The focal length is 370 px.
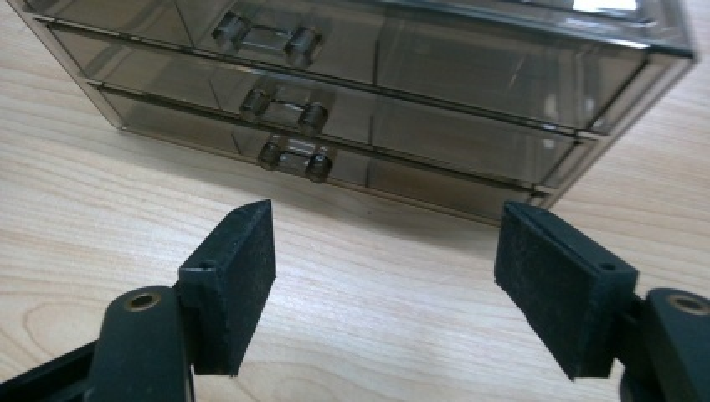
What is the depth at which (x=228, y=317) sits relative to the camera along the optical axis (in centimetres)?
6.9

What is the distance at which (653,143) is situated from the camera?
0.21m

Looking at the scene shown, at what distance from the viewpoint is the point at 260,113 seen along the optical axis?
14.7 centimetres

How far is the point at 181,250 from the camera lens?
17.6 centimetres

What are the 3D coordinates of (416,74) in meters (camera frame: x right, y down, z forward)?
(0.020, -0.041, 0.119)

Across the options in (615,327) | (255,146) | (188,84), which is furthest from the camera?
(255,146)

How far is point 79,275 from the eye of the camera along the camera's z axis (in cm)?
17.0

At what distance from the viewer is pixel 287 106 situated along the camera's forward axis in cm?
14.9

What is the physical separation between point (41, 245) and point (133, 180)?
0.05m

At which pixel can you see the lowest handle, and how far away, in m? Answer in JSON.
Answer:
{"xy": [293, 158], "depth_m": 0.178}

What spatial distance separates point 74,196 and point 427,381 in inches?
7.80

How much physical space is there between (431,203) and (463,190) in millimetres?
22

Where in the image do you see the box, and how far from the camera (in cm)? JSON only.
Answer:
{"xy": [468, 76], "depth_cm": 11.4}

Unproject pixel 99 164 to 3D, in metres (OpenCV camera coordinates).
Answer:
(-0.141, -0.020, 0.201)

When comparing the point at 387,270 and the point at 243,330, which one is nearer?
the point at 243,330

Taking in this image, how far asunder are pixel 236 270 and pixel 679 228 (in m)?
0.22

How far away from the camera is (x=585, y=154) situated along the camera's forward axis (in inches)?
4.95

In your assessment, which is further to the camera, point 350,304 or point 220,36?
point 350,304

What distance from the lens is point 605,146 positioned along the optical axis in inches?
4.74
